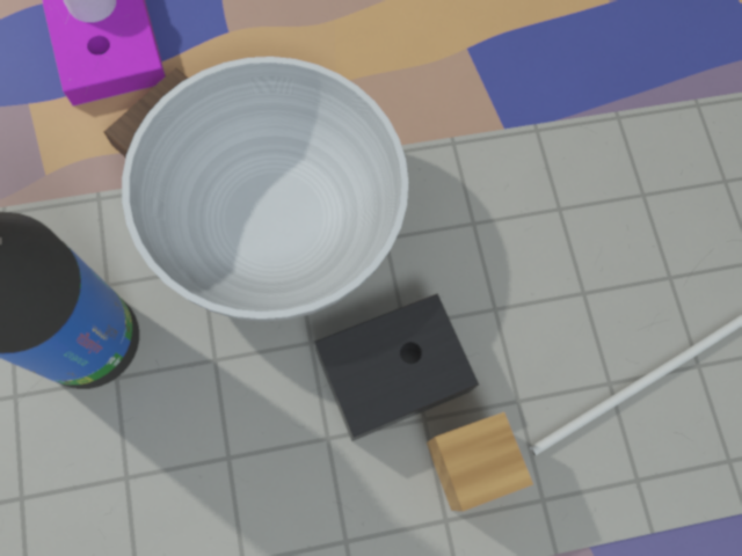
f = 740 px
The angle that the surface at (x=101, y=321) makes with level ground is 90°.
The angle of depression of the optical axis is 73°.
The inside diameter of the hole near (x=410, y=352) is 1.0 cm.
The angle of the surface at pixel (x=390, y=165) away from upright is 15°.
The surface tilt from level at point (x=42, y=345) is 89°.
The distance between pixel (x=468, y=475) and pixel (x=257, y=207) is 16.9 cm.
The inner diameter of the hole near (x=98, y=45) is 1.2 cm.
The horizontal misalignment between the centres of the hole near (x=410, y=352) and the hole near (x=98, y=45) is 23.2 cm.
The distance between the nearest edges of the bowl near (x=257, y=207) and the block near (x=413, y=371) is 1.3 cm.
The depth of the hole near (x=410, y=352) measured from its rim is 1.4 cm.
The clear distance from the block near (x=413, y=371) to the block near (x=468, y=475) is 1.4 cm.
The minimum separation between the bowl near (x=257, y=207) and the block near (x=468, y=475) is 7.3 cm.
